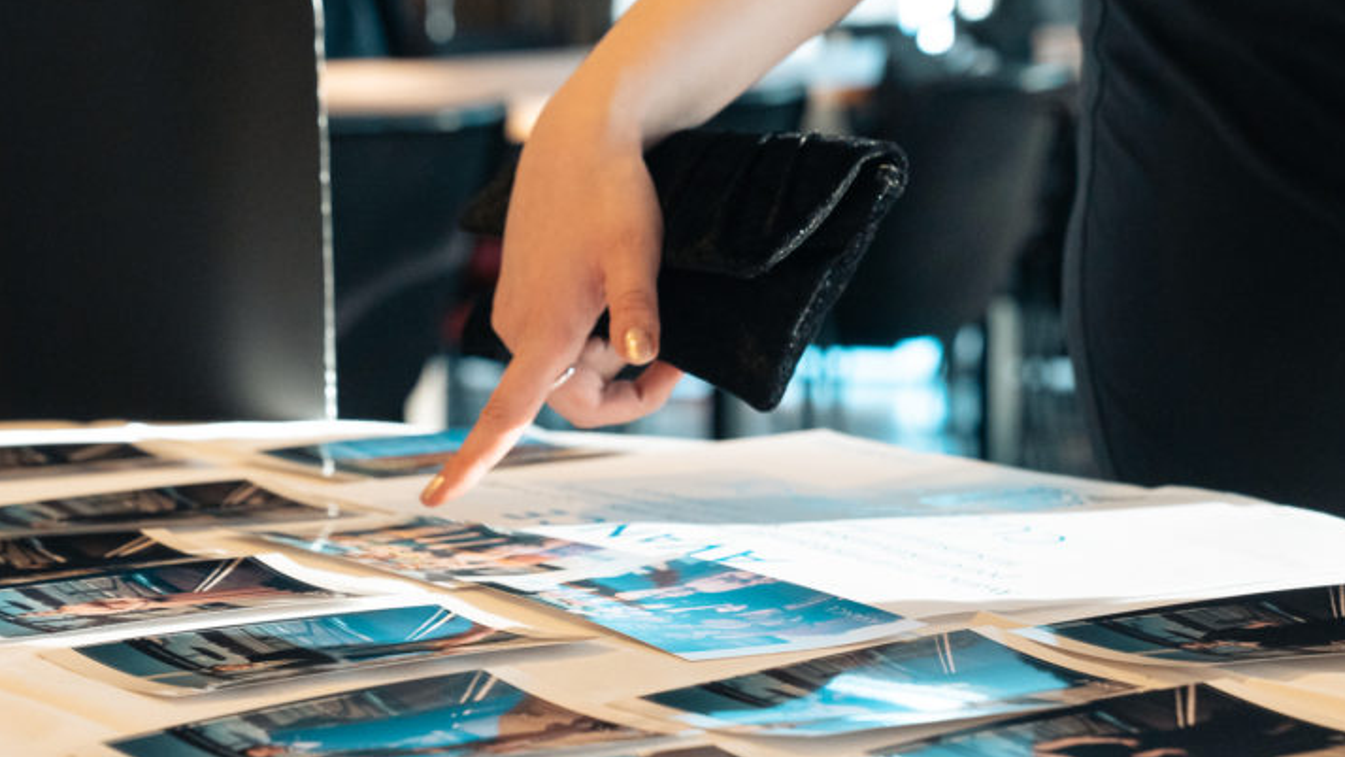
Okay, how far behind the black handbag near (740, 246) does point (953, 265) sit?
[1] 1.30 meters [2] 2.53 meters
[2] 2.53 meters
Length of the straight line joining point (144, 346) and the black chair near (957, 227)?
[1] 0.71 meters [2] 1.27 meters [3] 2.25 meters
[3] 2.25 meters
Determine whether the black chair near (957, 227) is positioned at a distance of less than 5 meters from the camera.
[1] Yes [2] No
[1] Yes
